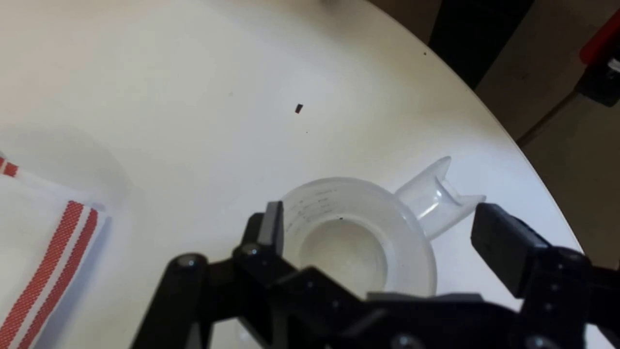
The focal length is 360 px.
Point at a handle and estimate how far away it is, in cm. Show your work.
Location: (431, 206)
Opposite edges: (421, 171), (459, 221)
Apparent span = sqrt((459 - 421)^2 + (221 - 171)^2) = 63 px
Physical span: about 4.0 cm
Depth = focal length * physical span / apparent span = 360 * 4.0 / 63 = 22.9 cm
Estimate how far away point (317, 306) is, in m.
0.09
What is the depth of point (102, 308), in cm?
26.4
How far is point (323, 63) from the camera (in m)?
0.28
